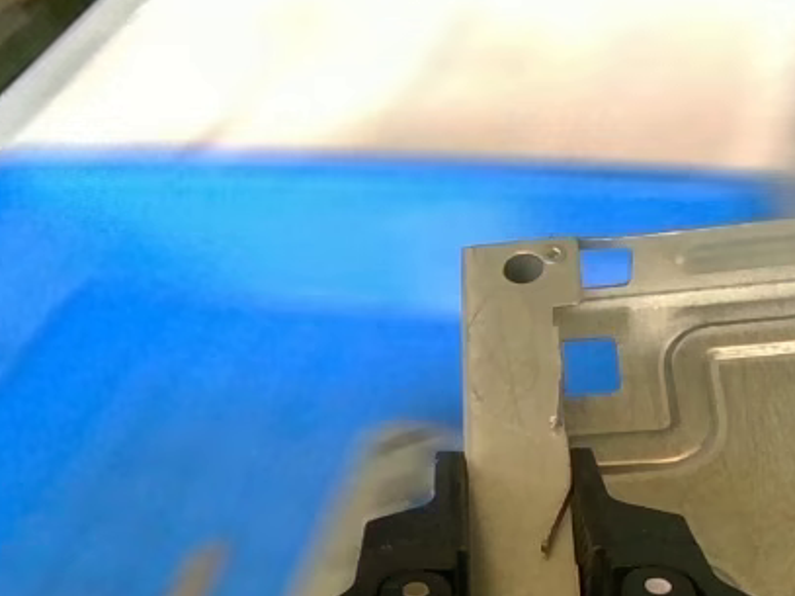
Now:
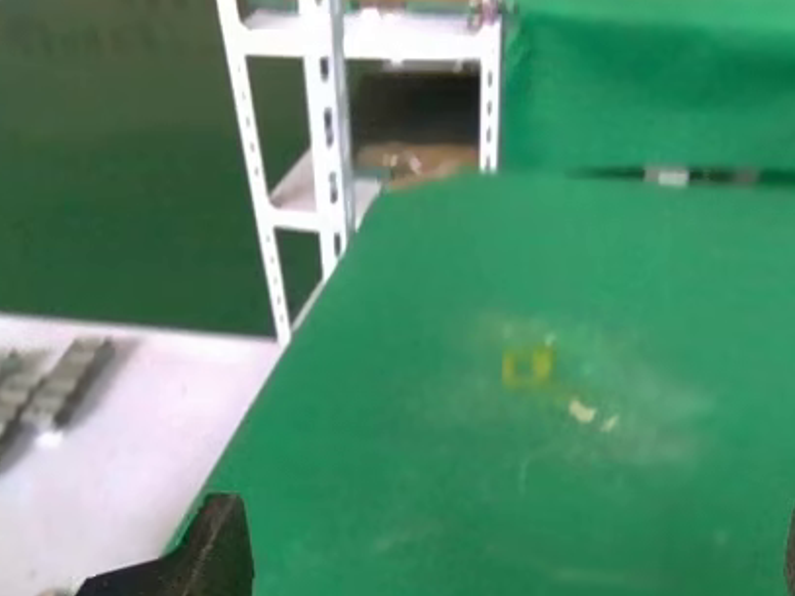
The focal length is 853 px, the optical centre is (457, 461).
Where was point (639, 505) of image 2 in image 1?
out of view
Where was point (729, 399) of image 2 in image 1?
out of view
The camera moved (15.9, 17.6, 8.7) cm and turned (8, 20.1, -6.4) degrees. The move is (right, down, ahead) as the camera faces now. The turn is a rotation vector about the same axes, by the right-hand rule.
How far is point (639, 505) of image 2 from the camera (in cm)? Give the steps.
Match in image 1: out of view, so can't triangulate
Depth by eye: about 46.6 cm
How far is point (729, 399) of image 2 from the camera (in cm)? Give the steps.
Match in image 1: out of view, so can't triangulate
Depth by eye: about 53.6 cm
